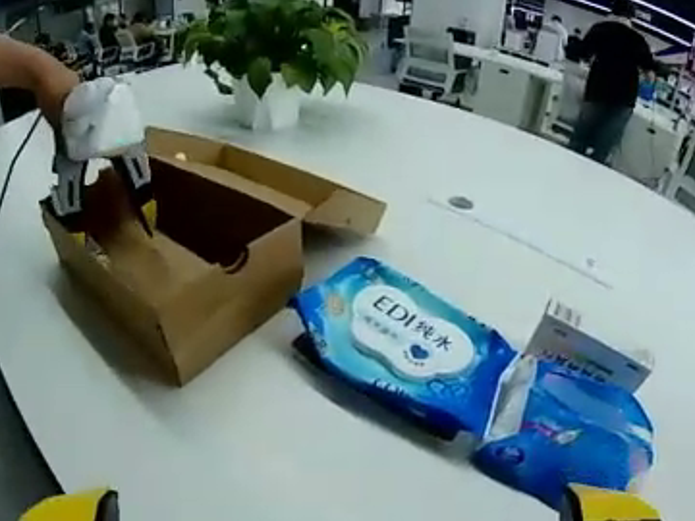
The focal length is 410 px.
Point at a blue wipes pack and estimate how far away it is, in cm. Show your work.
Position in the image: (410, 352)
Edge pixels: (308, 288), (493, 399)
Size in pixels = sqrt((493 - 308)^2 + (399 - 288)^2) = 216 px
Physical size ≈ 17.2 cm
Distance from the camera = focal length * physical size / size in pixels = 410 * 17.2 / 216 = 32.6 cm
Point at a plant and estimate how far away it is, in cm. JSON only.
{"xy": [300, 39], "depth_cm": 62.5}
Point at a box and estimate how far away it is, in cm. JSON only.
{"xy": [564, 338], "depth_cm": 31.4}
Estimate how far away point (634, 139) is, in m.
2.06
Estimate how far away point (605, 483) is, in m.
0.23
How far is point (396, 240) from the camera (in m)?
0.49
